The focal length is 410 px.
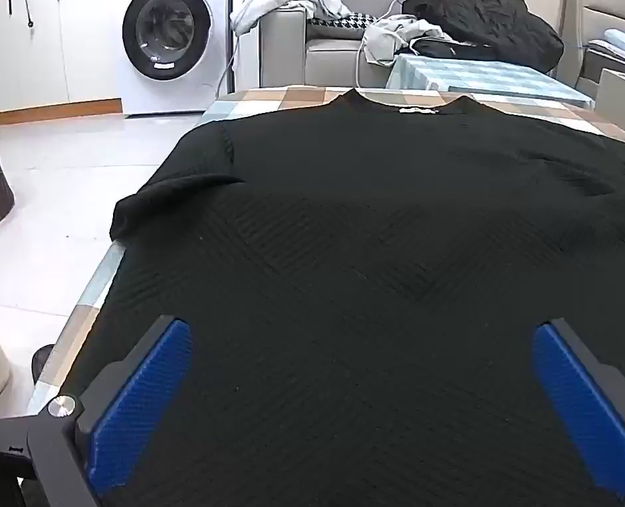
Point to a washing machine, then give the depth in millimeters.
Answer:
[173,30], 2166 millimeters

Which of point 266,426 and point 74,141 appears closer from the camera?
point 266,426

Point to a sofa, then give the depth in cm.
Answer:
[346,50], 203.4 cm

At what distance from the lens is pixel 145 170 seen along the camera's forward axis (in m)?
1.848

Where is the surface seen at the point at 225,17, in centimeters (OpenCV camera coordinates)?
(-54.9, -136.7, 210.1)

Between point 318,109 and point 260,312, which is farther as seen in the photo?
point 318,109

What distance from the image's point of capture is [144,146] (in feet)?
6.898

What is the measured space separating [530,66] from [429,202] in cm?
216.4

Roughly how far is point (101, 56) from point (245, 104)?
7.723 ft

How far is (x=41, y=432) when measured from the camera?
68 mm

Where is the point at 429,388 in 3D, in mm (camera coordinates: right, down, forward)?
(65, 78, 219)

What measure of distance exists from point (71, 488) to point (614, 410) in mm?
109

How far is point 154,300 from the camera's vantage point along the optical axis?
0.881ft

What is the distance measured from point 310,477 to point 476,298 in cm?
17.0

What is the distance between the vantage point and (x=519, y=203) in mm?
357

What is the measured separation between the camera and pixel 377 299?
279 millimetres

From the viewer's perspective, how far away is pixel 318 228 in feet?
1.097

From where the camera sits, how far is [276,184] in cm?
41.1

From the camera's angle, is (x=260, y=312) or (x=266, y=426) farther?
(x=260, y=312)
